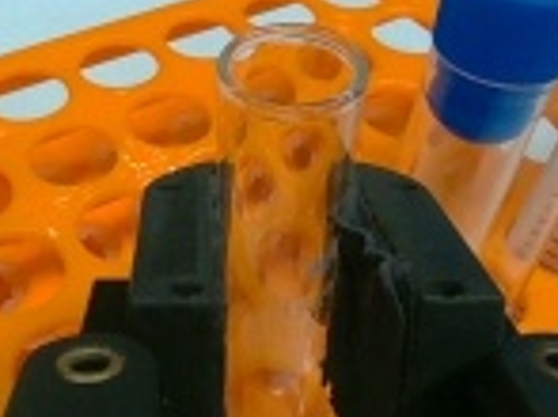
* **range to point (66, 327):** 13.6 cm.
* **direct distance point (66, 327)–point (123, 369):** 7.1 cm.
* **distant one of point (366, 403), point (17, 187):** Point (17, 187).
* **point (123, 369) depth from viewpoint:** 6.9 cm.
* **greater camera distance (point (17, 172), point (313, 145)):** Point (17, 172).
